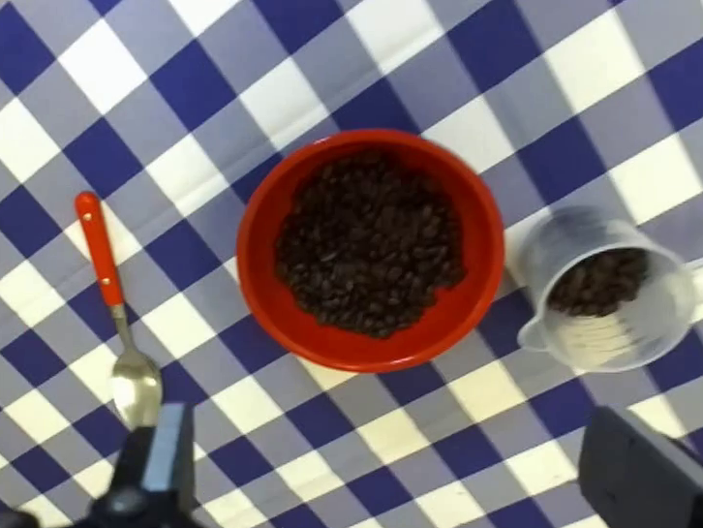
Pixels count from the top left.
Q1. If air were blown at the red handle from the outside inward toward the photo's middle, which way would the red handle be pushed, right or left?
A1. right

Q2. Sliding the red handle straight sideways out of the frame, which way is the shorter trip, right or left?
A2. left

